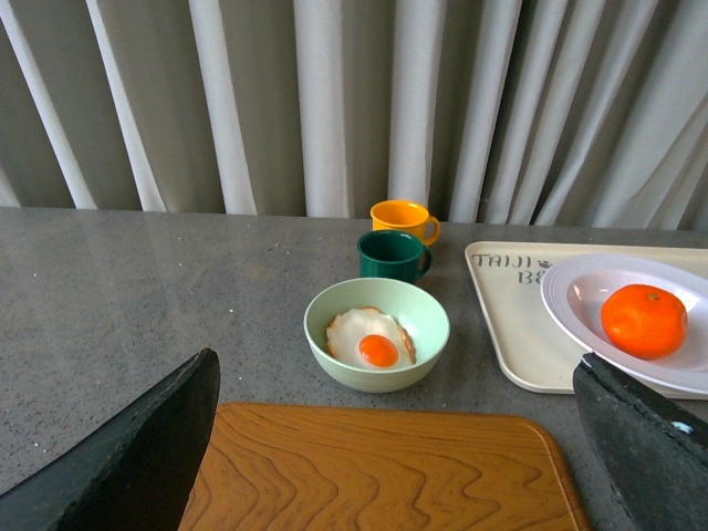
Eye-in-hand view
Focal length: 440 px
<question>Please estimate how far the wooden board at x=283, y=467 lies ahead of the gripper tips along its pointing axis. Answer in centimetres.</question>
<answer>12.6</answer>
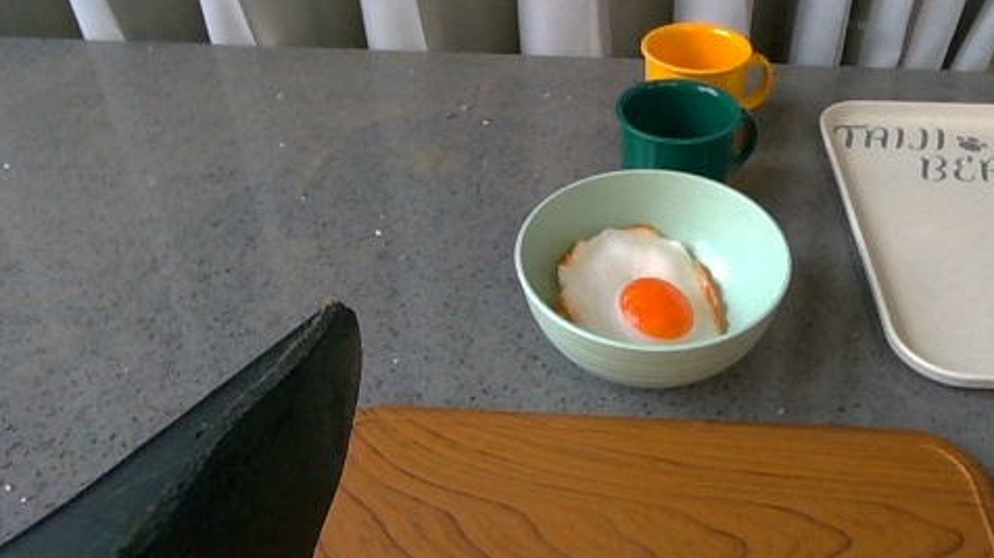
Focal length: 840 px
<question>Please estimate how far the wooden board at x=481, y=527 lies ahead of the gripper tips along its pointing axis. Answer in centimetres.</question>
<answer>12.5</answer>
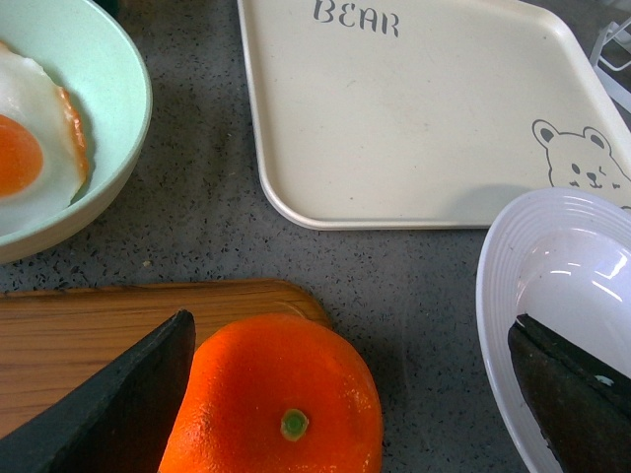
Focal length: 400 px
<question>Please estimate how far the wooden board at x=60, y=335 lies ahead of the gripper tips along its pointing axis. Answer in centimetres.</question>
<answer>3.2</answer>
